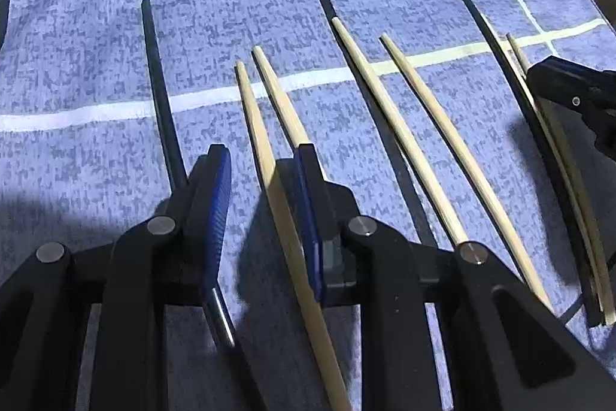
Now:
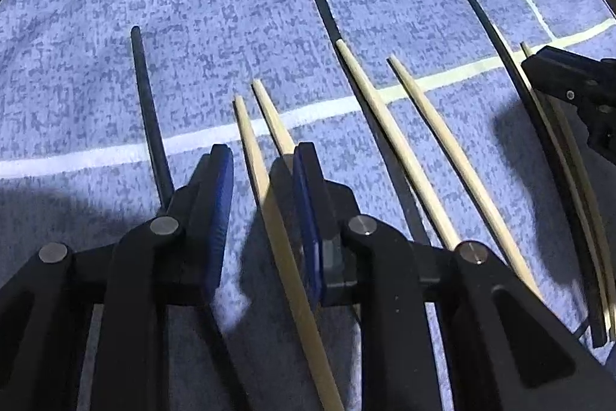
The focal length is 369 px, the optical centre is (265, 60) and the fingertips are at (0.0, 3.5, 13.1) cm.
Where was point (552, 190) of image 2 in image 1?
[540, 166]
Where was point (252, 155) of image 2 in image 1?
[252, 115]
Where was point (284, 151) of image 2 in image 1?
[282, 113]
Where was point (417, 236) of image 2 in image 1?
[410, 201]
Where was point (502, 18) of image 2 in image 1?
[490, 10]
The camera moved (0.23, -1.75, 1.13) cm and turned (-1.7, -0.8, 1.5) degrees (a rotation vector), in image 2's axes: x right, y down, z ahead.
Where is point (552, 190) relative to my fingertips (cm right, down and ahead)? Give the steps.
Match in image 1: (540, 166)
Lens distortion: too large to triangulate
Depth ≈ 13.4 cm
Right of the camera ≈ 14.4 cm
Down from the camera ≈ 6.5 cm
Offset = (right, down, depth) − fingertips = (14.4, 6.5, 13.4) − (0.0, 3.5, 13.1) = (14.4, 3.0, 0.3) cm
Would the fingertips close on that exact spot? no
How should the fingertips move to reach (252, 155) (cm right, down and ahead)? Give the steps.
Match in image 1: (252, 115)
Lens distortion: small
Corrected for the turn = (252, 115) rotated by (1.7, 0.8, -1.5) degrees = (258, 104)
Shift in y = 104 − 155 = -51 px
Pixels from centre = 104 − 60 = 44 px
Depth = (focal length × move down − pixels from centre × move ahead) / shift = (369 × (-1.75) − 44 × 1.13) / (-51) = (-645.75 − 49.72) / (-51) = -695.47 / (-51) = 13.6 cm
Right of the camera = (x − centre x) × depth / focal length = (252 − 265) × 13.6 / 369 = -0.5 cm
Down from the camera = (y − centre y) × depth / focal length = (155 − 60) × 13.6 / 369 = 3.5 cm
Offset = (right, down, depth) − fingertips = (-0.5, 3.5, 13.6) − (0.0, 3.5, 13.1) = (-0.5, 0.0, 0.5) cm
Would the fingertips close on that exact spot? maybe
